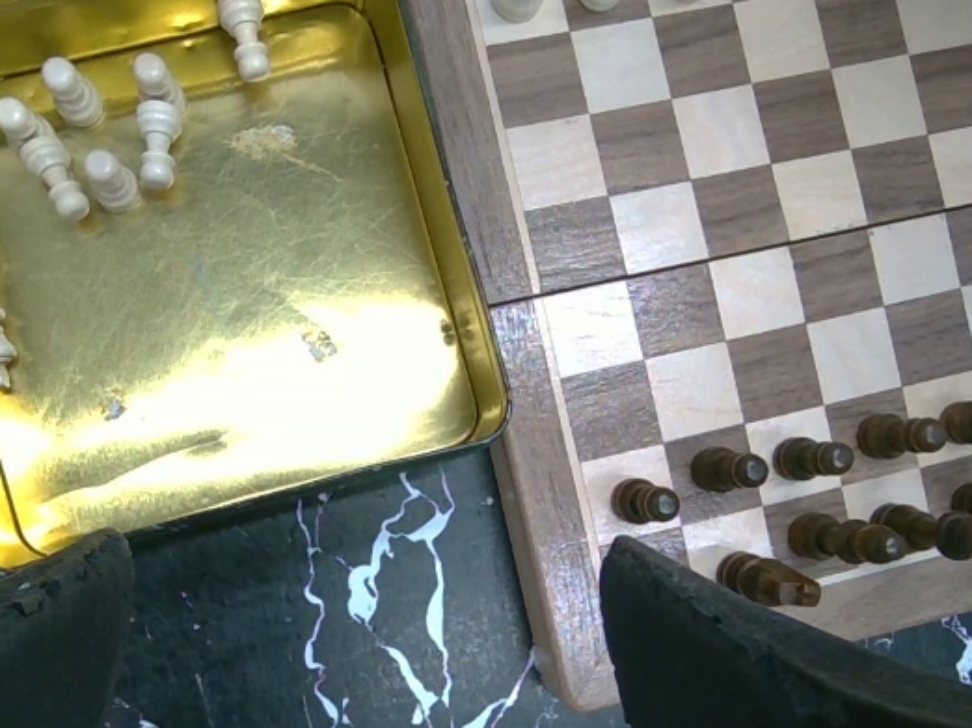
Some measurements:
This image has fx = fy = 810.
The side offset from the fingertips to the board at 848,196 works out to 17.1 cm right.
Of the gold tray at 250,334 and the small cream pawn at 75,94, the one closer to the gripper's fingertips is the gold tray.
Along the gripper's pointing direction, the board lies ahead of the fingertips by 17.1 cm.
